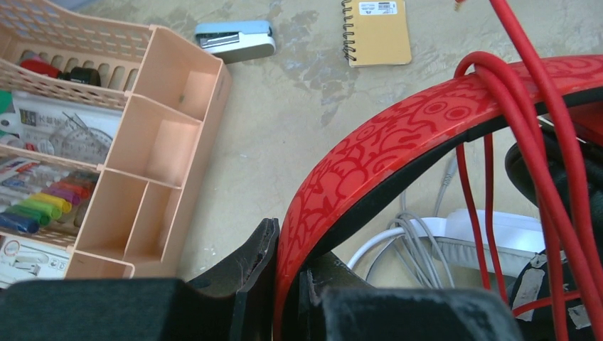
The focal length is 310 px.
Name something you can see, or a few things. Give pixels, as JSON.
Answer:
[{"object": "red cord", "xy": [530, 135]}]

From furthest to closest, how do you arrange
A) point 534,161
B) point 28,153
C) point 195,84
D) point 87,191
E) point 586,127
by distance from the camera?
point 195,84 > point 87,191 > point 28,153 > point 586,127 > point 534,161

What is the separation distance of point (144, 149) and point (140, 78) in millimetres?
79

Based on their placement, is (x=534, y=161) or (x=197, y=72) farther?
(x=197, y=72)

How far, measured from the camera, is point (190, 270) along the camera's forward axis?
0.356 metres

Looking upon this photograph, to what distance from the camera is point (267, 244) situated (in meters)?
0.107

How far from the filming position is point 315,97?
1.301 ft

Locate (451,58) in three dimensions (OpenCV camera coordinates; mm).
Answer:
(192, -151, 399)

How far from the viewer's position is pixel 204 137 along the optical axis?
35.8cm

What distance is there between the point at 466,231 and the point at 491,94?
23.7 cm

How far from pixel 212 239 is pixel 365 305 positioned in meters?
0.357

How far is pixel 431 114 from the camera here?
0.252ft

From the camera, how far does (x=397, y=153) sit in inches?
2.87

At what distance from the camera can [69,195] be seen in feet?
1.093

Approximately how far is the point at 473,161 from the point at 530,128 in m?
0.337

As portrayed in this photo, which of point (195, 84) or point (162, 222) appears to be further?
point (195, 84)

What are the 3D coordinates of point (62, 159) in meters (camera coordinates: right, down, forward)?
(-0.243, -0.014, 0.301)

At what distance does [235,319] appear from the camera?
0.051 meters
